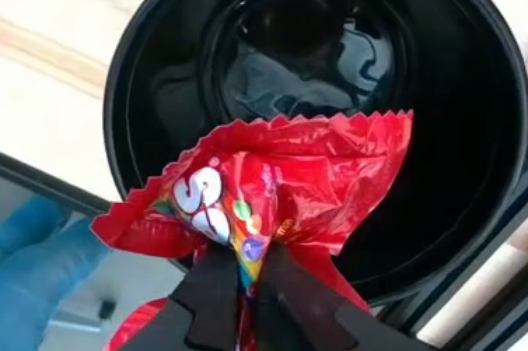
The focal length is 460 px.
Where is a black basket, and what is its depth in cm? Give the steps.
Position in the image: (142, 53)
Edges: (137, 9), (520, 169)
Size in pixels = sqrt((520 - 137)**2 + (169 - 9)**2) = 415 px
Physical size ~ 13.7 cm
Distance = focal length * physical size / size in pixels = 460 * 13.7 / 415 = 15.2 cm
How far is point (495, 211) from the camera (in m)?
0.158
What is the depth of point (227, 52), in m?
0.256
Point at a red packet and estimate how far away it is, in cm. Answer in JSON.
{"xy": [256, 202], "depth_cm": 9.5}
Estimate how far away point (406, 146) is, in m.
0.103
